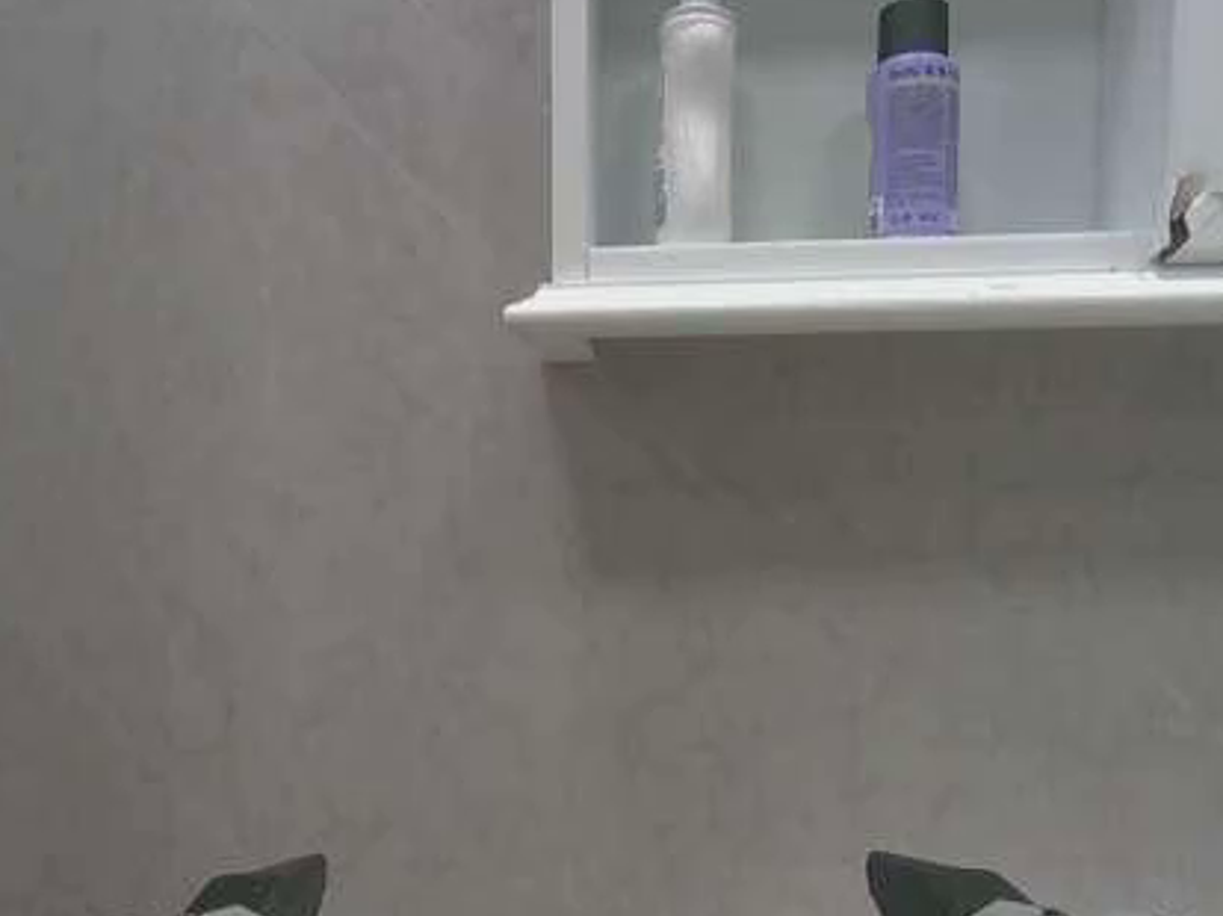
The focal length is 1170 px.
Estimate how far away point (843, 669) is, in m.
0.65
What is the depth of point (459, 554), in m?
0.67
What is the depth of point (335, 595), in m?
0.69
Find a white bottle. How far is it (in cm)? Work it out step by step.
Pixel: (698, 101)
Edge pixels: (662, 97), (733, 98)
Size in pixels = √((733 − 662)² + (98 − 97)²) = 71 px
True size ≈ 3.5 cm
Depth = focal length × true size ÷ size in pixels = 1170 × 3.5 ÷ 71 = 57.7 cm
